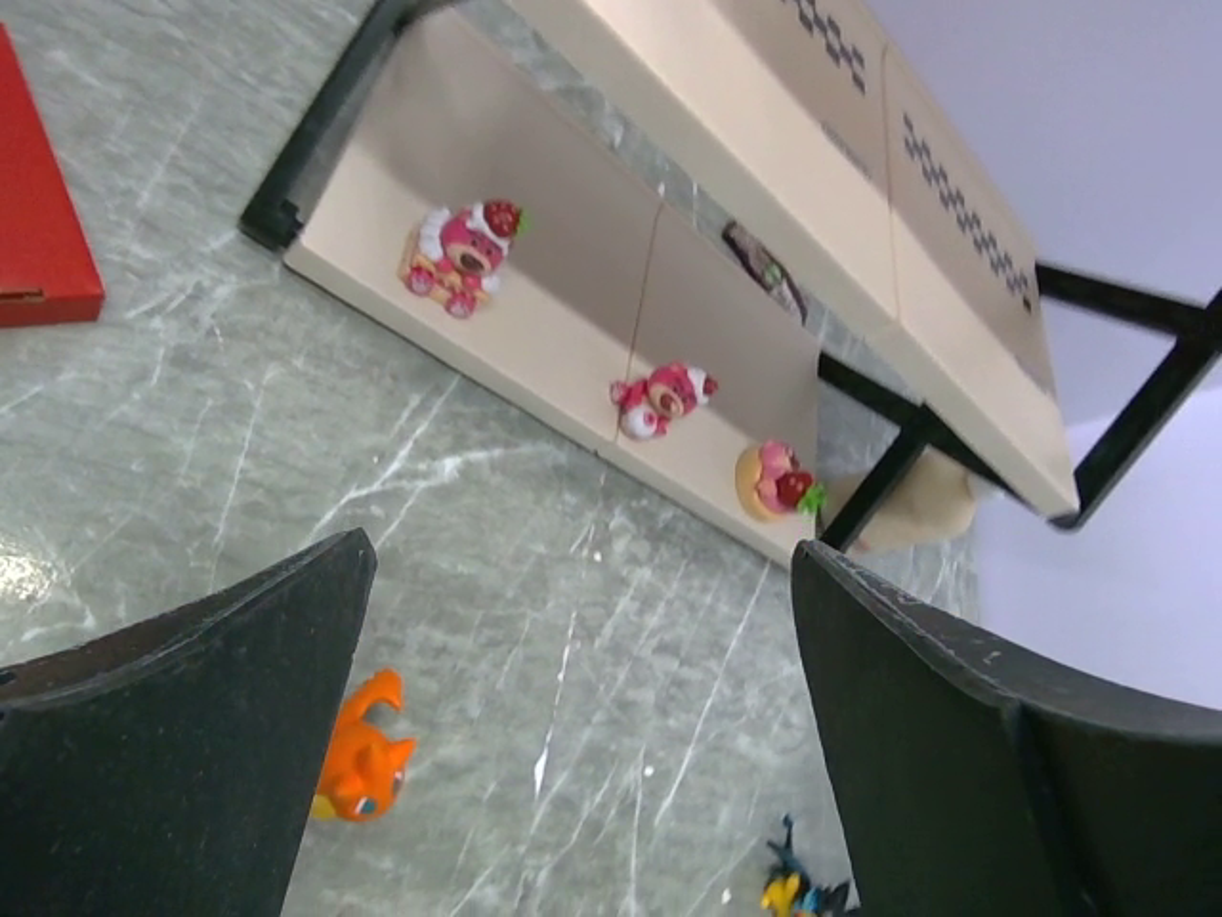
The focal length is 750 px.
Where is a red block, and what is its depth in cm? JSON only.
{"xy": [48, 272], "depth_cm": 30.7}
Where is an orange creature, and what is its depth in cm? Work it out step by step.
Position in the image: (367, 765)
Endpoints: (349, 821), (394, 671)
Span in pixels = sqrt((394 - 349)^2 + (821 - 671)^2) = 157 px
Physical span ≈ 6.9 cm
Depth = focal length * physical span / span in pixels = 750 * 6.9 / 157 = 33.0 cm
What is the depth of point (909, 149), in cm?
46.2
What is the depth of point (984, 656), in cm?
8.7
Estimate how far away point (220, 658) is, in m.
0.093
